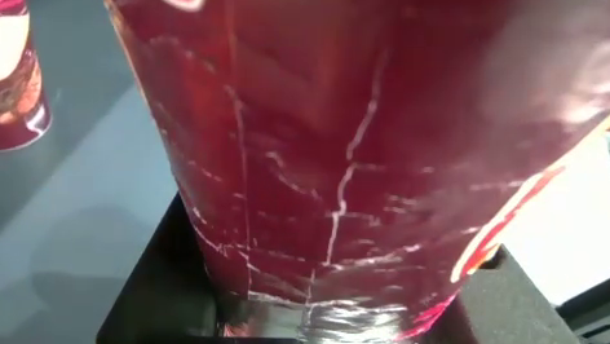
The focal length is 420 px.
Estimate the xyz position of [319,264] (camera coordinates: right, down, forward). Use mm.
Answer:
(2, 13, 63)

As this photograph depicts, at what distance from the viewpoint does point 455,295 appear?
0.079 m

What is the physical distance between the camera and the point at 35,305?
9.68 inches

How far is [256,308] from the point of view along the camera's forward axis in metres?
0.078

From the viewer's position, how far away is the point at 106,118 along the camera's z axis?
1.203ft

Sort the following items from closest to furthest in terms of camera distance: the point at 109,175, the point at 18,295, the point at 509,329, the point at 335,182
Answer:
the point at 335,182
the point at 509,329
the point at 18,295
the point at 109,175

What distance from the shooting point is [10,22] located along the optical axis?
25.4 centimetres

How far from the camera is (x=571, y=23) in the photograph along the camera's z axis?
35mm

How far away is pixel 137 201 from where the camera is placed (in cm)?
31.6

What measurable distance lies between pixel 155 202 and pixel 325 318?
10.64 inches

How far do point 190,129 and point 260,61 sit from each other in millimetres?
15

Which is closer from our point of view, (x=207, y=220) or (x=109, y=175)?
(x=207, y=220)

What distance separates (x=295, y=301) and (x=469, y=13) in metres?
0.054

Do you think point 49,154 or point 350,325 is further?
point 49,154

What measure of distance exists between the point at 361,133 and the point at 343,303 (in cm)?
3.9

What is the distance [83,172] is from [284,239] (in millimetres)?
308

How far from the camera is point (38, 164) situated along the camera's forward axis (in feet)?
1.015

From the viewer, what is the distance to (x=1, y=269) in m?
0.253

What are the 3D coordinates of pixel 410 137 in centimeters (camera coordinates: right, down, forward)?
(1.1, -0.3, 4.3)

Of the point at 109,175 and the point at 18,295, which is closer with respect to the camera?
the point at 18,295

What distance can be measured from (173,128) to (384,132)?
0.025 m

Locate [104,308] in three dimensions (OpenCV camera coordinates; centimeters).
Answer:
(-12.3, 8.4, 25.7)

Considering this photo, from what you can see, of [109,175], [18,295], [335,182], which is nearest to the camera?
[335,182]
